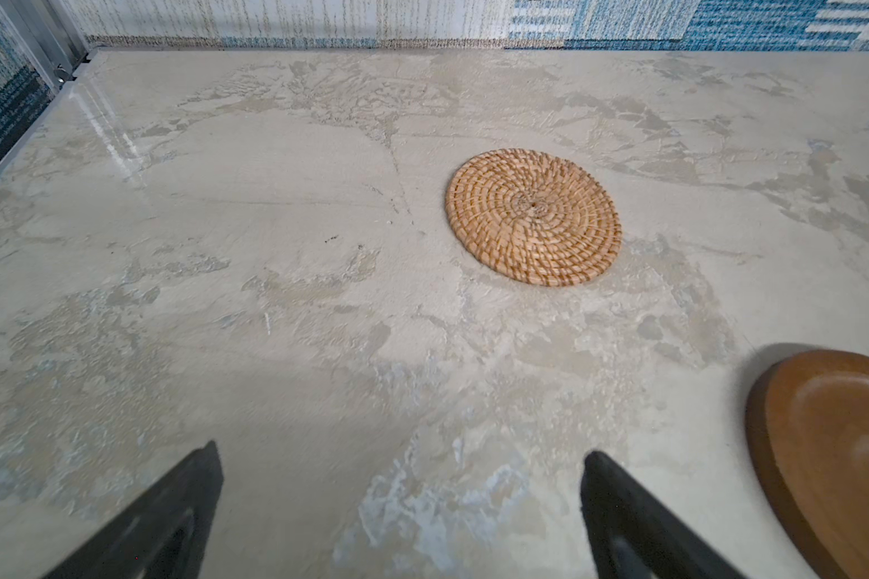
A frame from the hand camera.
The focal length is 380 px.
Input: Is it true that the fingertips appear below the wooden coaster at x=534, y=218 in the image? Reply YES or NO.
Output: YES
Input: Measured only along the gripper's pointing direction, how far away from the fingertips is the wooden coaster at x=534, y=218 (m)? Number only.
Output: 0.155
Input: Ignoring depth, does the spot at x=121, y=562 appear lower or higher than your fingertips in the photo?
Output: lower
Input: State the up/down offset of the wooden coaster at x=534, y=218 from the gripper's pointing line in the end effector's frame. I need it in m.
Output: up: 0.004
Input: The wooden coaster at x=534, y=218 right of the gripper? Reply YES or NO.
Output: YES
